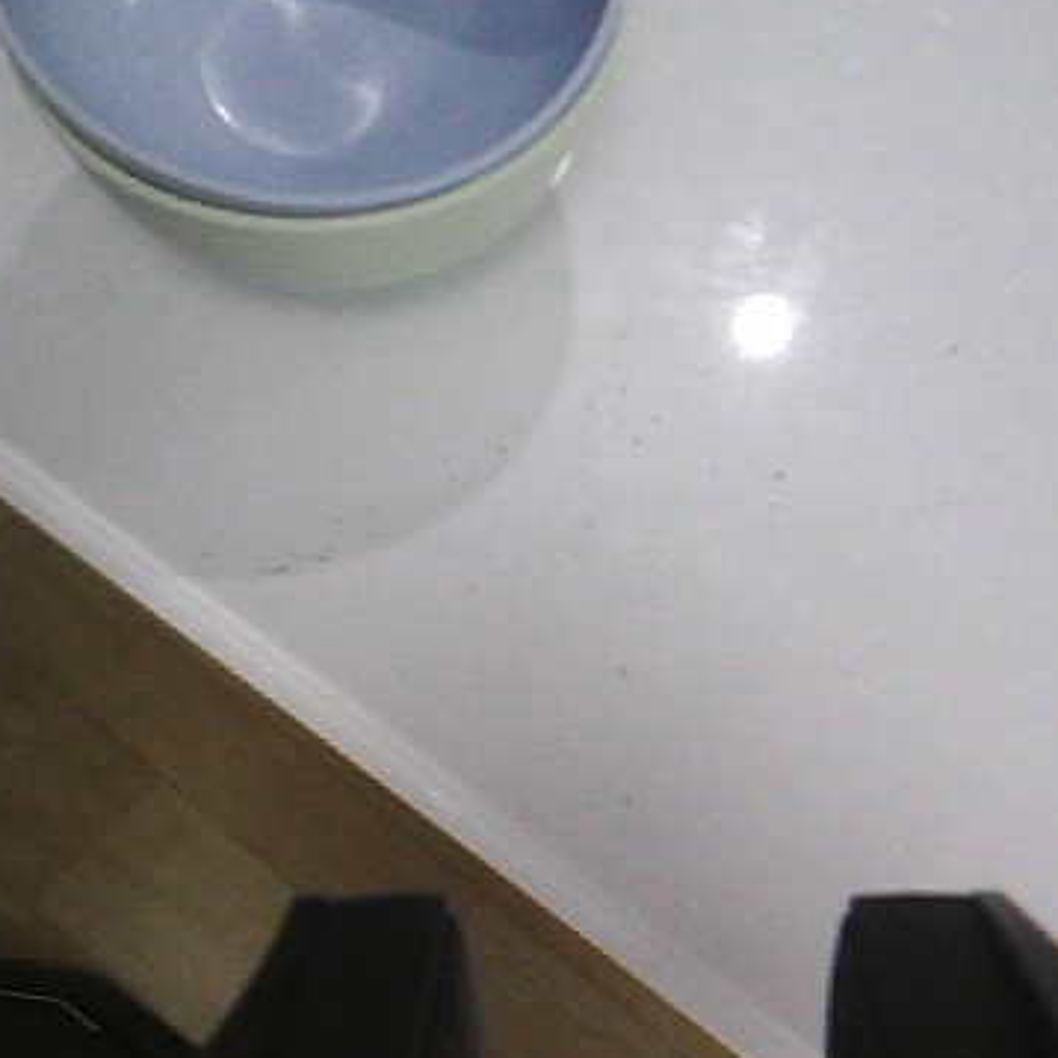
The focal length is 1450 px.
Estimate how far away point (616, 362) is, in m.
0.35
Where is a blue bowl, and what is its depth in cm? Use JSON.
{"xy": [255, 72], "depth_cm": 35.6}
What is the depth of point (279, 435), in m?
0.34
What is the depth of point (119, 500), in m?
0.33
